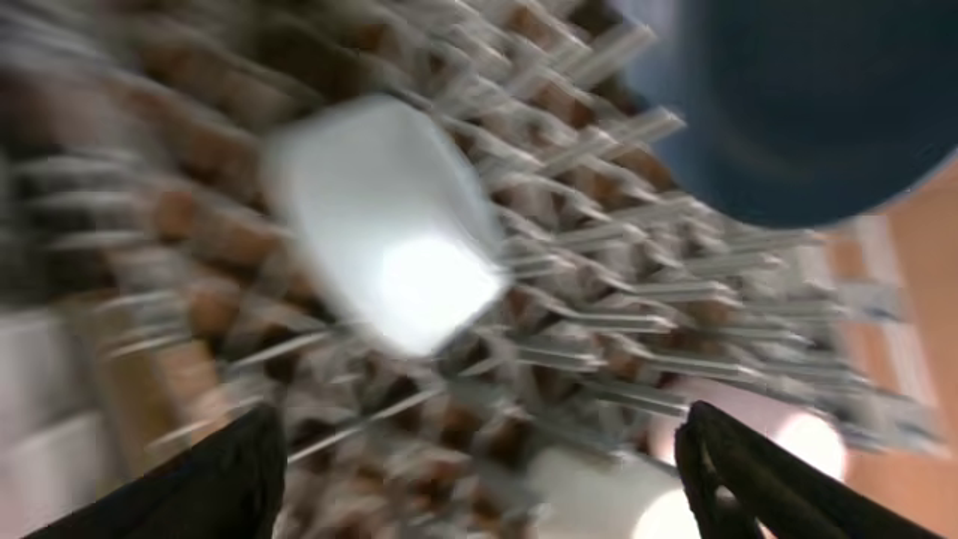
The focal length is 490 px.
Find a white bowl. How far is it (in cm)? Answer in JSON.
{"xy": [391, 225], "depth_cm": 17.5}
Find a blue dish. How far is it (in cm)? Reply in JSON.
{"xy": [794, 90], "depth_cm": 24.6}
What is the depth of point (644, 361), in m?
0.359
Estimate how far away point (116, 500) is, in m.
0.060
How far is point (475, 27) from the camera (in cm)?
30.5
